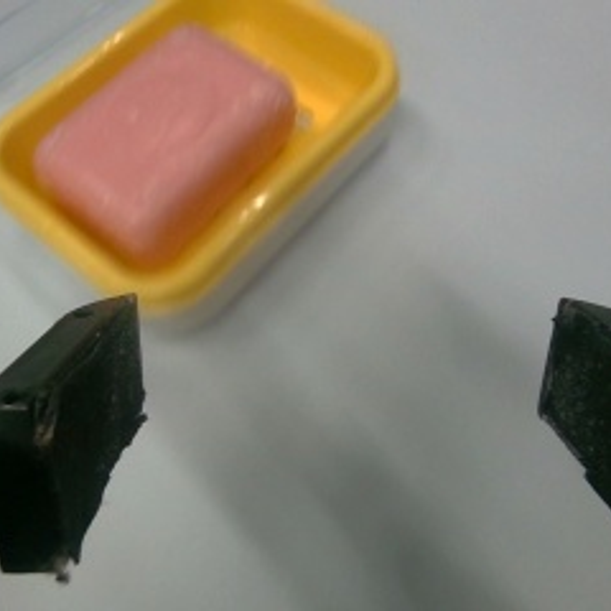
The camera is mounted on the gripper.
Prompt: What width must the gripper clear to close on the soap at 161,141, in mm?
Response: 77 mm

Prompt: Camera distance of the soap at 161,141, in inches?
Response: 6.7 in

